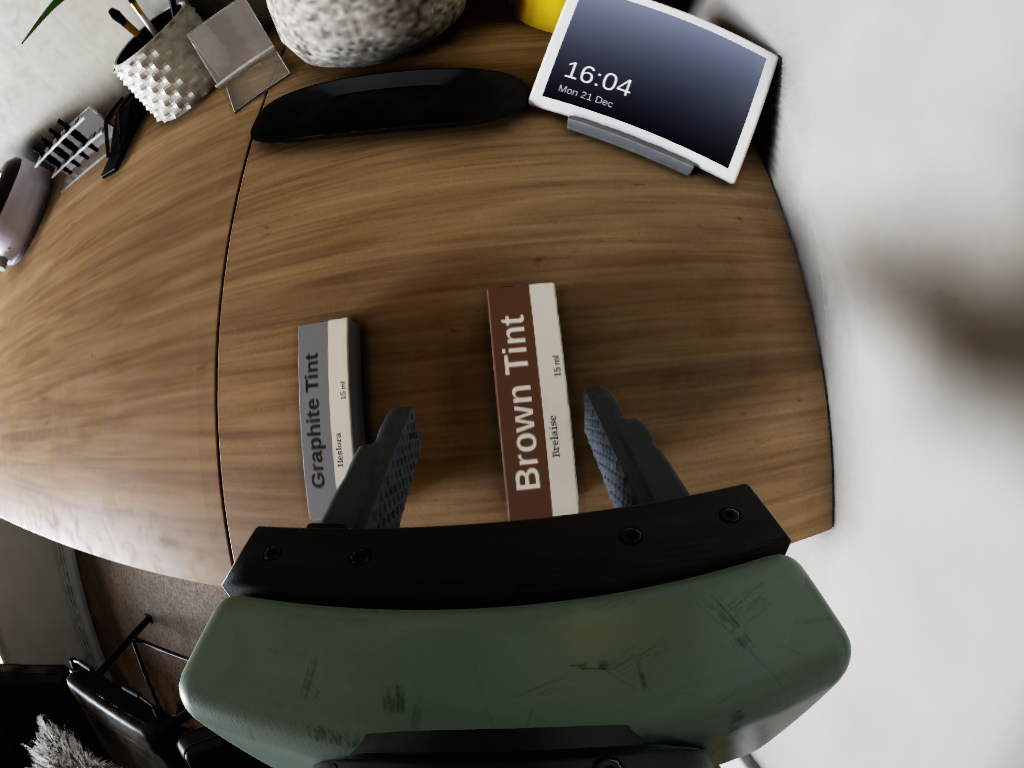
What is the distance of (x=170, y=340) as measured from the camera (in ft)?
0.815

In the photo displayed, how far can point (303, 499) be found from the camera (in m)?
0.233

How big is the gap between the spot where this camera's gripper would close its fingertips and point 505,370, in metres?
0.039

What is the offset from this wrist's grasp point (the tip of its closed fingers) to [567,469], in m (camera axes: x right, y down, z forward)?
(0.032, 0.027, 0.027)

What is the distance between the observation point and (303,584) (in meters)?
0.060

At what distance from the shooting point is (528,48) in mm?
277

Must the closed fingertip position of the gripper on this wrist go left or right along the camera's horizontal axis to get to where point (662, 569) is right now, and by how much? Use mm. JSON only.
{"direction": "right", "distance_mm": 30}

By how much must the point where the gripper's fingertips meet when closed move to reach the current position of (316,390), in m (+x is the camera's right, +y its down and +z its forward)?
(-0.111, -0.010, 0.056)

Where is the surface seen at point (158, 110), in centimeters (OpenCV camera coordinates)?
(-41.7, -32.3, 26.0)

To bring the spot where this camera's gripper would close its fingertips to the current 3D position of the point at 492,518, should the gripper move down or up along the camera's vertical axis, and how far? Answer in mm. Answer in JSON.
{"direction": "down", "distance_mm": 66}

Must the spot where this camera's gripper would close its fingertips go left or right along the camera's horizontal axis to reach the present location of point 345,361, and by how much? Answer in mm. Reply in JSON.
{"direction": "left", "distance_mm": 92}

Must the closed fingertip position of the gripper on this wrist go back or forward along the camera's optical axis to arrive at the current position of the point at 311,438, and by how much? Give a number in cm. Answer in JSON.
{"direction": "forward", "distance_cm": 5.3}

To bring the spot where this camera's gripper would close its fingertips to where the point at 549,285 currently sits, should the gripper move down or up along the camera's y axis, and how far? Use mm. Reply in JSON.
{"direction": "up", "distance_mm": 65}

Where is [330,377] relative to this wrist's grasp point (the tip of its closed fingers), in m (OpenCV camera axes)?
(-0.102, -0.018, 0.057)

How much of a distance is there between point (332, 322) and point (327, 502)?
0.107 meters

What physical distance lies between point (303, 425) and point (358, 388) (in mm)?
41

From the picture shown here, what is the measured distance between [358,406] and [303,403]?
0.034 metres

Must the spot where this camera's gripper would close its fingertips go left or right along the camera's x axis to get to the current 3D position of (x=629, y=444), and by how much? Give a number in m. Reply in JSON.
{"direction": "right", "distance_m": 0.040}

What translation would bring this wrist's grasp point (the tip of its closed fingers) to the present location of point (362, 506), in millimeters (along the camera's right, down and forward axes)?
(-36, 19, -62)

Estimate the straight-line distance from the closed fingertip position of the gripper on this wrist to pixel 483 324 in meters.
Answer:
0.097
